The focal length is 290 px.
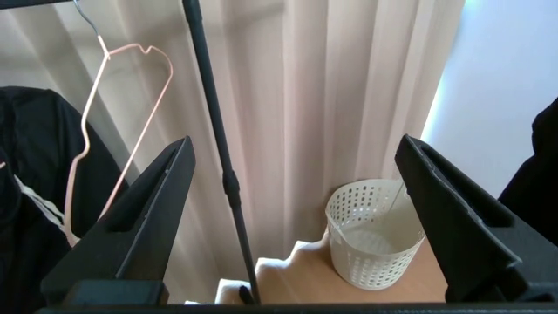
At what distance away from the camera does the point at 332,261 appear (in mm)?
1285

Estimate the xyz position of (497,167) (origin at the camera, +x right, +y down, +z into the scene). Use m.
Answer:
(0.878, 0.044, 1.118)

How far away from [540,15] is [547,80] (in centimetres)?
20.0

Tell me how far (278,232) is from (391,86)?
72.3 centimetres

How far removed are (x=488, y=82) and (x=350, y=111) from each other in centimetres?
52.9

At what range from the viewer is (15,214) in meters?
0.408

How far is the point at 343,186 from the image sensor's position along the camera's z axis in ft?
4.140

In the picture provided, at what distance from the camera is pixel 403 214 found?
1.263 metres

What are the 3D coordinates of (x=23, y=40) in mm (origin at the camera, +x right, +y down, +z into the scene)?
(-424, -195, 479)

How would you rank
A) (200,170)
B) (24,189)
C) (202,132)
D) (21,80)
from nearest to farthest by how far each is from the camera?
(24,189)
(21,80)
(202,132)
(200,170)

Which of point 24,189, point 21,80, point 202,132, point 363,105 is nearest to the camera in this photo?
point 24,189

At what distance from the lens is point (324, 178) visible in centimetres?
113.2

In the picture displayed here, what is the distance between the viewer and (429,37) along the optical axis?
102.7 cm

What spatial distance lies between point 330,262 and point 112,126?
3.609ft

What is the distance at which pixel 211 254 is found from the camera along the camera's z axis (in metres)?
1.124

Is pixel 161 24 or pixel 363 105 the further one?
pixel 363 105

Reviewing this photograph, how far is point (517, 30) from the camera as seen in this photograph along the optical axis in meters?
0.920

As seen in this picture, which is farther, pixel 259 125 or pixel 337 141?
pixel 337 141

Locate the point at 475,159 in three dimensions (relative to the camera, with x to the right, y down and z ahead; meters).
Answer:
(0.835, 0.010, 1.182)

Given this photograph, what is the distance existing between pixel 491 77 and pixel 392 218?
2.267ft

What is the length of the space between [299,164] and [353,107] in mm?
281

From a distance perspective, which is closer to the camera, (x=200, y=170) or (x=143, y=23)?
(x=143, y=23)

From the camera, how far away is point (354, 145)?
1.139m
